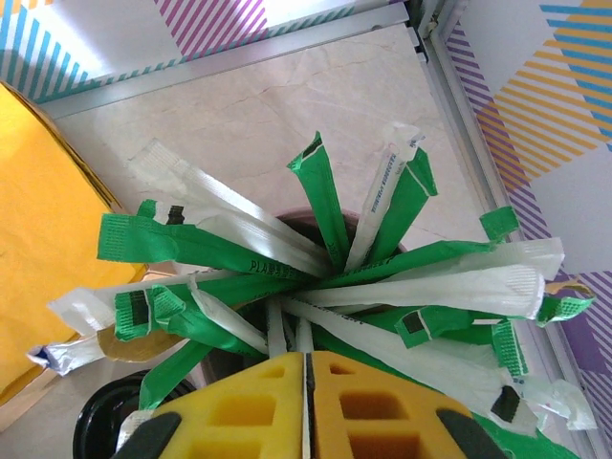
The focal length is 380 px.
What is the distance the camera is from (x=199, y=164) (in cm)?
33.6

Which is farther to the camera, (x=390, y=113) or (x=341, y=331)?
(x=390, y=113)

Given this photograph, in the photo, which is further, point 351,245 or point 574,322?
point 574,322

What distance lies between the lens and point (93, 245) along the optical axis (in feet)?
0.933

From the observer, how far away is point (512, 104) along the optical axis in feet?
1.085

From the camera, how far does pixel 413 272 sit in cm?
13.4

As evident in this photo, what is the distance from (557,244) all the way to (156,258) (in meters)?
0.117

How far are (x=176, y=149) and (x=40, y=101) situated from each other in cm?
15.1

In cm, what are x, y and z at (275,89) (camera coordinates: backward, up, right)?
(-35.3, 13.3, -2.4)

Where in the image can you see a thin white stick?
(304, 335)

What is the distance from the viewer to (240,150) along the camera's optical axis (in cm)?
34.1

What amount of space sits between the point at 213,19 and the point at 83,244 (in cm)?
22.5

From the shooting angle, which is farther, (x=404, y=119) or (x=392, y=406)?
(x=404, y=119)

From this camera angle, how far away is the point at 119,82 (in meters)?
0.368

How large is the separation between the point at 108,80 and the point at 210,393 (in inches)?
15.14

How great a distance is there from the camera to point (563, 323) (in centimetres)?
33.2

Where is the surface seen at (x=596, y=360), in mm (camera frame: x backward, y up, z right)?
(-318, -110, 252)

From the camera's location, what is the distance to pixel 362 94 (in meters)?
0.347
